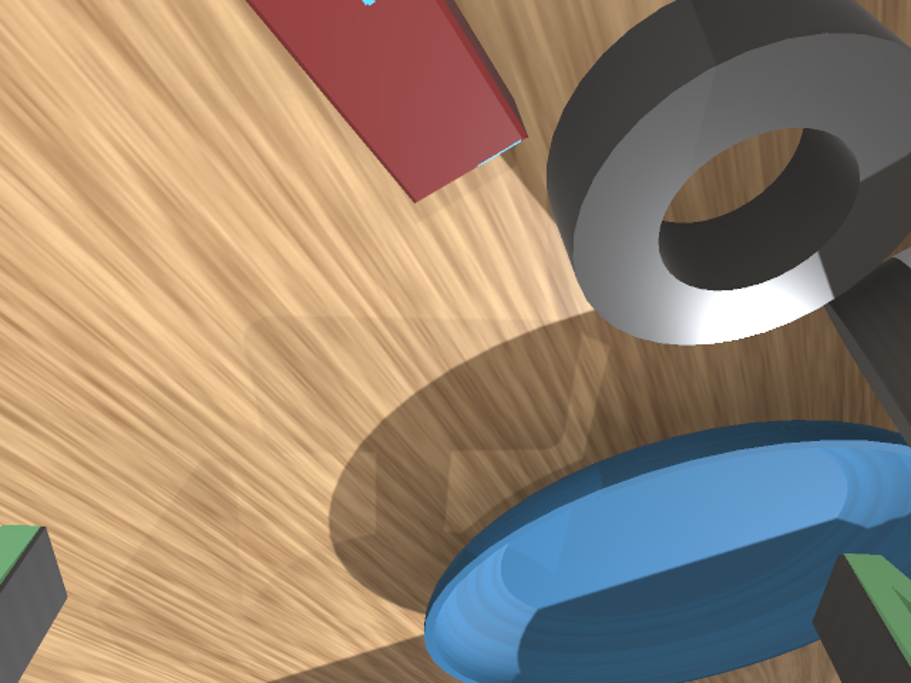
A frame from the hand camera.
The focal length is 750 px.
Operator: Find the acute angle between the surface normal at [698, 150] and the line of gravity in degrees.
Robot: around 0 deg
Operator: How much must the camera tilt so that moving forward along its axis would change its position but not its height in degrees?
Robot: around 42 deg
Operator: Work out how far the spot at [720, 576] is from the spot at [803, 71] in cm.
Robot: around 20.9 cm
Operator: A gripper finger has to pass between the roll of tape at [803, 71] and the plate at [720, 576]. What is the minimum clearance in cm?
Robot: around 3.6 cm
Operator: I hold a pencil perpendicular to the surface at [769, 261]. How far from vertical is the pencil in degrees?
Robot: around 90 deg
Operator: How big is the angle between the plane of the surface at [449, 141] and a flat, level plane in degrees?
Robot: around 0 deg
